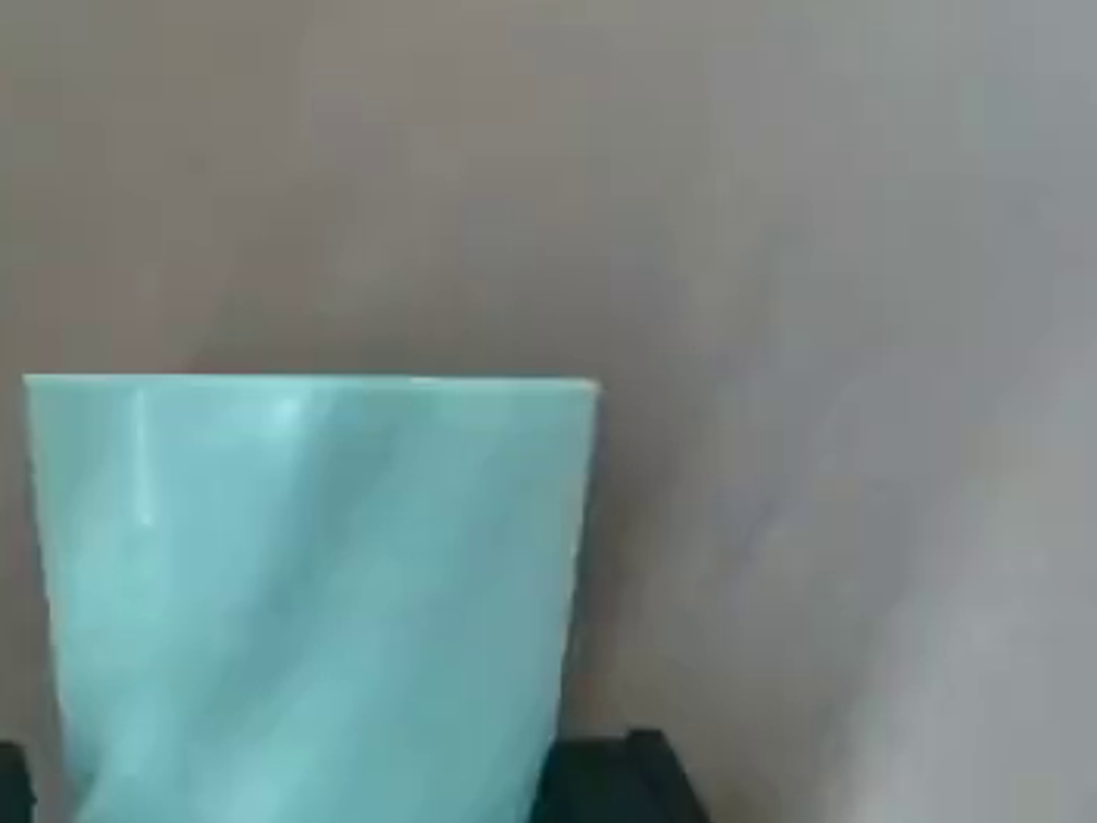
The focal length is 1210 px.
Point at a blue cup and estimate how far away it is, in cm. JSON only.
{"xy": [310, 578], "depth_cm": 13.1}
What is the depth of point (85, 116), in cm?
21.0
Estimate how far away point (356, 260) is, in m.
0.199
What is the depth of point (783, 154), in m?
0.191
